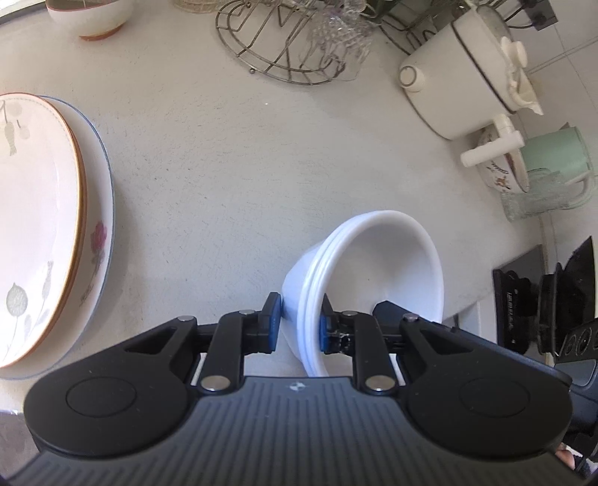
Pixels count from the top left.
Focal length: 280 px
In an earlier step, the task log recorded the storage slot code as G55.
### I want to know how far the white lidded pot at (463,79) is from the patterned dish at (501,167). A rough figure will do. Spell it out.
Nineteen centimetres.

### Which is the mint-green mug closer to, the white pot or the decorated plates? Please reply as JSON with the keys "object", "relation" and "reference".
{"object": "mint-green mug", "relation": "next to", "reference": "white pot"}

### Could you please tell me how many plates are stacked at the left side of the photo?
Two plates

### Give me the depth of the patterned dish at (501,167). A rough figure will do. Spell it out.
Thirty-nine centimetres.

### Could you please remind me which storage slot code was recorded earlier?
The recorded storage slot code was G55.

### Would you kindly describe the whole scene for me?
A black gripper with blue fingertips is holding a plain white bowl over a pale countertop. Stacked decorated plates sit on the left, and a wire rack, a white pot and some mugs stand towards the top and right.

